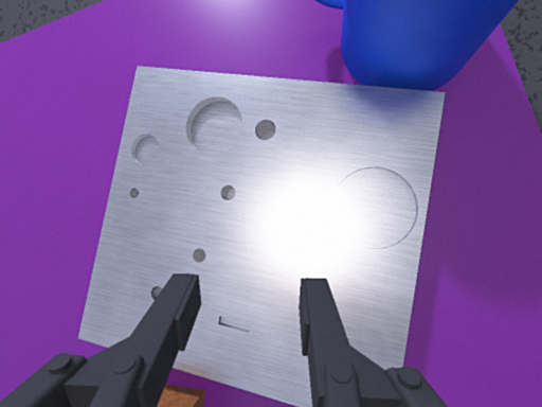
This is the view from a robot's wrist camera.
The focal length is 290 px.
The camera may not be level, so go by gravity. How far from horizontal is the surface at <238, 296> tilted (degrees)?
0 degrees
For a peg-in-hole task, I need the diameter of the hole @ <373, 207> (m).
0.050 m
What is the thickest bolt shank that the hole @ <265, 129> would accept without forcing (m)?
0.014 m
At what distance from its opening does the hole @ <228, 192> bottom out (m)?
0.014 m
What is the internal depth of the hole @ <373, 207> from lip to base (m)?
0.004 m
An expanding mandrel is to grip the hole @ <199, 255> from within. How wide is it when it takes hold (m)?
0.009 m
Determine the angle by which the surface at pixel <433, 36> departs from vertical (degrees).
0 degrees
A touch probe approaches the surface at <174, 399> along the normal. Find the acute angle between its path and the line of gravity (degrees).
90 degrees
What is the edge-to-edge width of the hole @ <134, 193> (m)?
0.007 m
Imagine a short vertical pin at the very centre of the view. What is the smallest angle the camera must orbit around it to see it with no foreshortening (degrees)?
78 degrees
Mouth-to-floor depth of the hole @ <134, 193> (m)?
0.008 m
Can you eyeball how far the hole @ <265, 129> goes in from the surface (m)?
0.017 m
